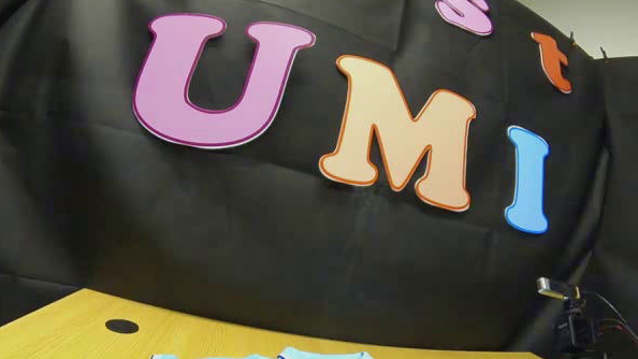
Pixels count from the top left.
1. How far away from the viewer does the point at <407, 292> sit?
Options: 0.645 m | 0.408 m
0.645 m
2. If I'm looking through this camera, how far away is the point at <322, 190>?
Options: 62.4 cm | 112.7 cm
62.4 cm
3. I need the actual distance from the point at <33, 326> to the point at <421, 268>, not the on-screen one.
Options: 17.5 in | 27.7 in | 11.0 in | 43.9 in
27.7 in
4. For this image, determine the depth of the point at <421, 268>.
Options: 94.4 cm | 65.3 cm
65.3 cm
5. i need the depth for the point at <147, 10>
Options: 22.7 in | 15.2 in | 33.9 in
22.7 in
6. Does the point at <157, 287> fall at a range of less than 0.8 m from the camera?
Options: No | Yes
Yes
